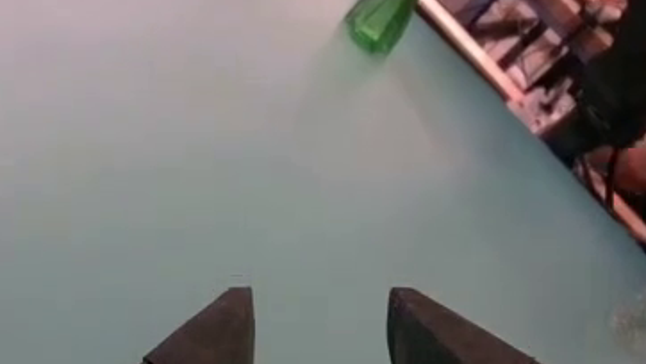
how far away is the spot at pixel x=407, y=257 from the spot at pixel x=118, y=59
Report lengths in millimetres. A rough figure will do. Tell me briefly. Around 259 mm.
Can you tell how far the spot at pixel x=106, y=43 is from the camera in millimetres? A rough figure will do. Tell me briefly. 403 mm, roughly.
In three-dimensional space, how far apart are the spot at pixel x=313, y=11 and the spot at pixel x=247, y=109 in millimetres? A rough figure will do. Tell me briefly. It's about 221 mm.
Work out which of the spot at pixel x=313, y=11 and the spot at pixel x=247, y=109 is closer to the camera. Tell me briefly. The spot at pixel x=247, y=109 is in front.
